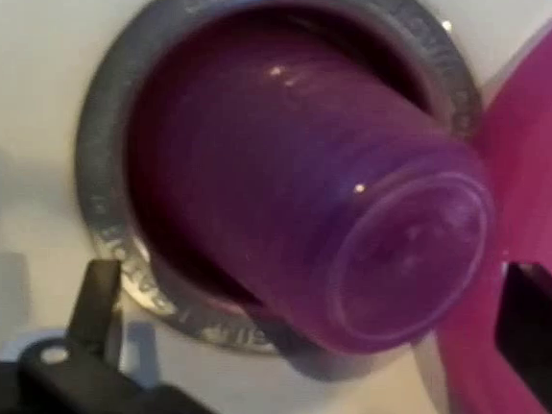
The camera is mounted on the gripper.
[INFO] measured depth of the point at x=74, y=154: 18.9 cm
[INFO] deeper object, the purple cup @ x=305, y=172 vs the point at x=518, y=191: the point at x=518, y=191
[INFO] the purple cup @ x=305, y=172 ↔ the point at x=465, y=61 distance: 6.4 cm
